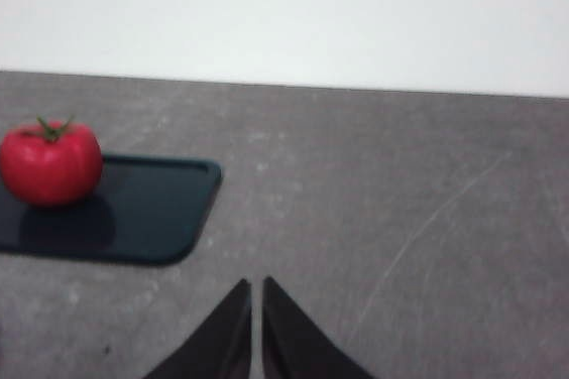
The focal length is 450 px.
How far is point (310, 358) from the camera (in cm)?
8.1
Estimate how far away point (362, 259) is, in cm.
35.3
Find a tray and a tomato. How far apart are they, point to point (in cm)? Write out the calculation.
Tray: at (156, 207), depth ≈ 40.5 cm
Tomato: at (50, 161), depth ≈ 36.6 cm
Gap in the image plane ≈ 8.5 cm
Depth gap = 40.5 − 36.6 = 3.9 cm
Total distance = √(gap in the image plane² + depth gap²) = √(8.5² + 3.9²) = 9.4 cm
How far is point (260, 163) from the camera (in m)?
0.49
